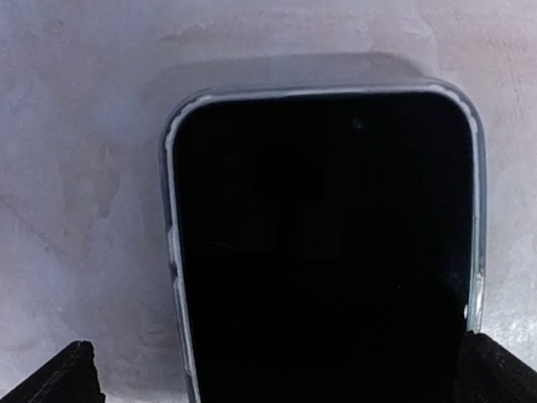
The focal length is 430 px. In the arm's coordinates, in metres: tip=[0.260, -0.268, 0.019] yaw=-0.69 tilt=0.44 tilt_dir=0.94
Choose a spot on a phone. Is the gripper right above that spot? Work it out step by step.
Phone: at (326, 217)
Going straight down, the gripper lands at: (278, 355)
Offset right in the image ≈ 0.012 m
Offset up in the image ≈ 0.036 m
Image right, in the arm's axes = (cos(yaw), sin(yaw)) = (cos(-0.69), sin(-0.69)) = (0.771, -0.637)
Image up, in the arm's axes = (-sin(yaw), cos(yaw)) = (0.637, 0.771)
Move = offset right × image right + offset up × image up = 0.012 × (0.771, -0.637) + 0.036 × (0.637, 0.771) = (0.032, 0.020) m
Goal = tip + move = (0.260, -0.268) + (0.032, 0.020) = (0.292, -0.248) m
Distance to move = √(0.032² + 0.020²) = 0.038 m
Lined up (within 0.02 m)? 0.038 ≥ 0.02, so no
